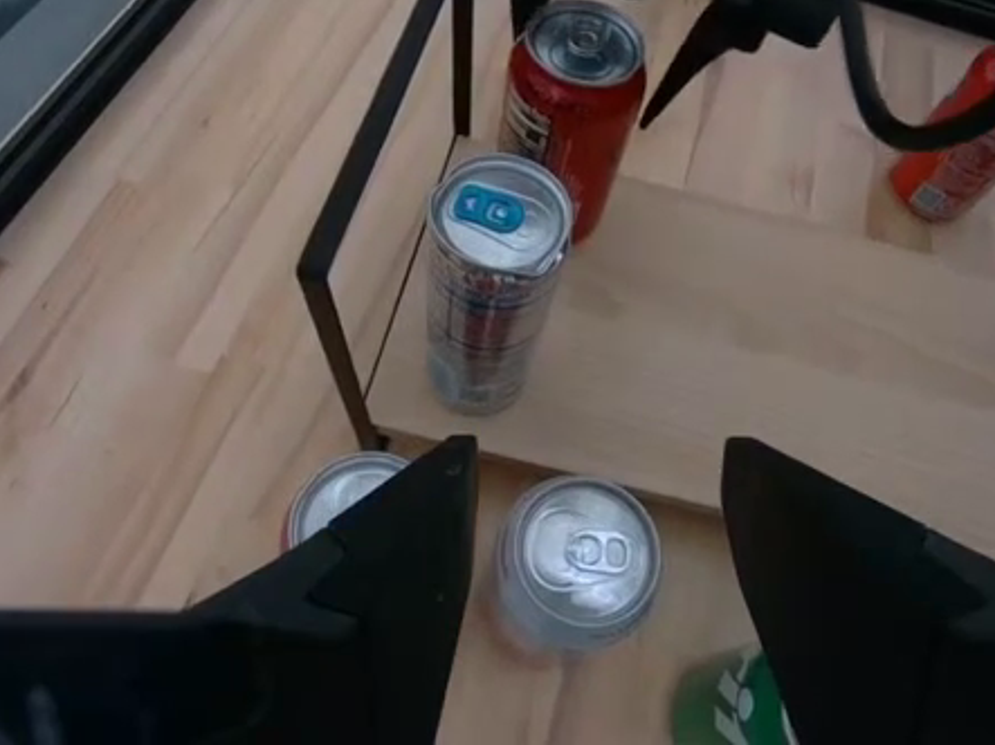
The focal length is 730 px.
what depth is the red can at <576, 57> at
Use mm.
About 322mm.
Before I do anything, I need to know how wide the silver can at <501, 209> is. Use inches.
About 1.9in.
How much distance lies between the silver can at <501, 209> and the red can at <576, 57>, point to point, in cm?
About 10.3cm.
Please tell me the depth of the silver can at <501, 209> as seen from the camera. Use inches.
About 10.4in.
